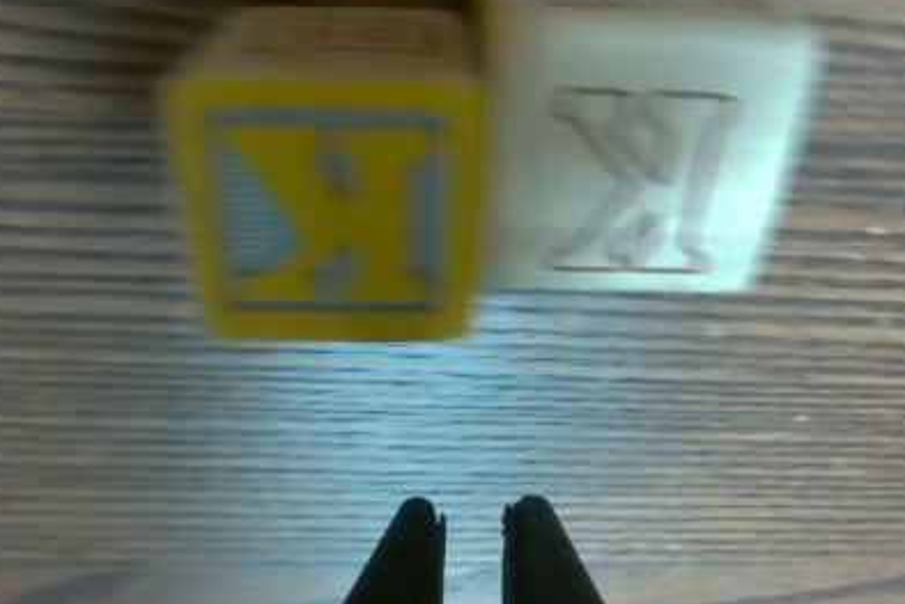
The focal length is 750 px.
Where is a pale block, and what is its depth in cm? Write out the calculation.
Position in the image: (653, 70)
Endpoints: (494, 125), (799, 131)
Size in pixels = √((799 − 494)² + (131 − 125)²) = 305 px
Real size ≈ 2.9 cm
Distance from the camera = focal length × real size ÷ size in pixels = 750 × 2.9 ÷ 305 = 7.1 cm
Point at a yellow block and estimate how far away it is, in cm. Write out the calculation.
Position in the image: (327, 102)
Endpoints: (175, 174), (478, 174)
Size in pixels = 478 − 175 = 303 px
Real size ≈ 2.9 cm
Distance from the camera = focal length × real size ÷ size in pixels = 750 × 2.9 ÷ 303 = 7.2 cm
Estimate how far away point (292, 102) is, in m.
0.07
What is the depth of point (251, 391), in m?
0.12
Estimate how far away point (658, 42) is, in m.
0.07
